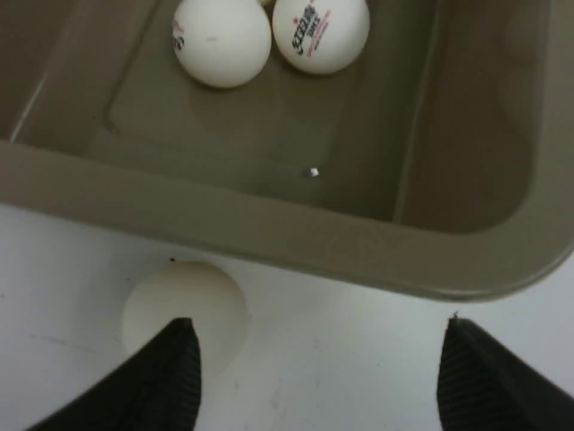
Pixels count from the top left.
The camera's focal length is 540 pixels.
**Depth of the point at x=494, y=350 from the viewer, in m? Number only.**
0.097

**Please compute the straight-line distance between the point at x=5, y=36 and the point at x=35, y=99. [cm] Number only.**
2.8

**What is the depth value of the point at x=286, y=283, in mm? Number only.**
198

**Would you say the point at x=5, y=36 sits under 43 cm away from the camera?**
Yes.

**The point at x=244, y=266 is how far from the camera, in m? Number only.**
0.202

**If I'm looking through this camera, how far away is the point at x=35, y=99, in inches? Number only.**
9.2

